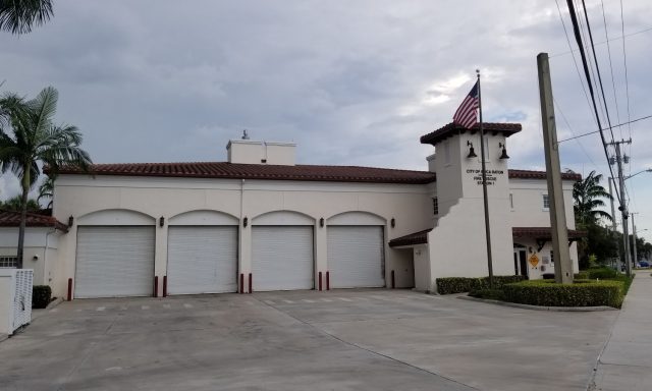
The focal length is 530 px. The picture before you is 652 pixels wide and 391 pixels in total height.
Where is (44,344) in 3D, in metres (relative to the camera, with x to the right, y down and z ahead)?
(-6.69, 3.54, 12.52)

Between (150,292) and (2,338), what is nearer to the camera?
(2,338)

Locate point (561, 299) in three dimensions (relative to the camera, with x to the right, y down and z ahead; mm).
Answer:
(8048, 3563, 18000)

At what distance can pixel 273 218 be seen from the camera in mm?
27500

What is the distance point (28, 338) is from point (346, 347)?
331 inches

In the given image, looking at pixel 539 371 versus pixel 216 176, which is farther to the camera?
pixel 216 176

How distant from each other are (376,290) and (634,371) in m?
18.9

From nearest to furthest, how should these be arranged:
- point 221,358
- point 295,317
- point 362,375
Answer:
point 362,375 → point 221,358 → point 295,317

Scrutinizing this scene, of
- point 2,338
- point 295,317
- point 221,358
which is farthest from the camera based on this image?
point 295,317

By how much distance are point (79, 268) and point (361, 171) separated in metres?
16.7

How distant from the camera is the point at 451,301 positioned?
21172 mm

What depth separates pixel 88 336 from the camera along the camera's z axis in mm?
13648

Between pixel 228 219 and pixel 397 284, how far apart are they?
9.86 meters

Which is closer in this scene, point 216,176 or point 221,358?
point 221,358

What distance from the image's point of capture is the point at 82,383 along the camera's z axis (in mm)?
8344

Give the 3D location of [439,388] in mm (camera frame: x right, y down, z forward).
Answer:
(1618, 2751, 7516)

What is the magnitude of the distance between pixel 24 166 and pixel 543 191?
27.2 m

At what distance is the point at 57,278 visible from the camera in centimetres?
2384

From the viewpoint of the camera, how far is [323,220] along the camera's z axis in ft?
92.2

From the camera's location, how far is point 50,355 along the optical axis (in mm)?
11039

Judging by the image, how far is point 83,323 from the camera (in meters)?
16.3

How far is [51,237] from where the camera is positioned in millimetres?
22609

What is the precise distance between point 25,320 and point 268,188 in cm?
1382
